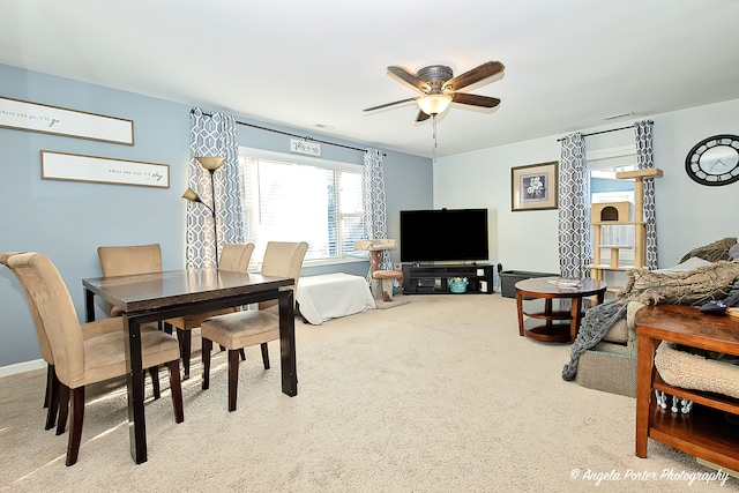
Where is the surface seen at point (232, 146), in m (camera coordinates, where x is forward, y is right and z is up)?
(4.13, -1.51, 1.11)

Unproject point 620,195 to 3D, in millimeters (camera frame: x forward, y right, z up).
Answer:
(4977, 3344, 677)

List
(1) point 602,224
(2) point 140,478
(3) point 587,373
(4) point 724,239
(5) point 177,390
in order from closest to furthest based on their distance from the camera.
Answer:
(2) point 140,478 < (5) point 177,390 < (3) point 587,373 < (4) point 724,239 < (1) point 602,224

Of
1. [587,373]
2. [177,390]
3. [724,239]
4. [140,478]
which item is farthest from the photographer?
[724,239]

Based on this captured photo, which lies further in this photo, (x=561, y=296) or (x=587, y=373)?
(x=561, y=296)

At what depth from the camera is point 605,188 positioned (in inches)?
200

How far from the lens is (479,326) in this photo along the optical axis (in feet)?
13.0

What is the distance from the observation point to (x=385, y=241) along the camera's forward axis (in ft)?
17.6

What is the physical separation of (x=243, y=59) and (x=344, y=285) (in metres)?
2.67

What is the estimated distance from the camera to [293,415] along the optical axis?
7.09 feet

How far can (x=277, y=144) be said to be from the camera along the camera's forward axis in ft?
15.4

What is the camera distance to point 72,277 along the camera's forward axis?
321 cm

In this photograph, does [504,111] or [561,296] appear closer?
[561,296]

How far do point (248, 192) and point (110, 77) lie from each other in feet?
5.62

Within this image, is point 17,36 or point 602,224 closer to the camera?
point 17,36

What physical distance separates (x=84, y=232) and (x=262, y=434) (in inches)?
102

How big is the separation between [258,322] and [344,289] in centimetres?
225

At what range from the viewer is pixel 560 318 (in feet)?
11.3

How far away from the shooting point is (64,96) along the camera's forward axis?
10.3 feet

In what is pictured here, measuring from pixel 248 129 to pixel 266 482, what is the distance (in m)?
3.83

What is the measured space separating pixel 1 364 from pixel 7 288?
1.94 feet

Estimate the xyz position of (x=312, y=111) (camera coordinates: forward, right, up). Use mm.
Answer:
(4168, -637, 1507)

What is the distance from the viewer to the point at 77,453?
1.76 meters
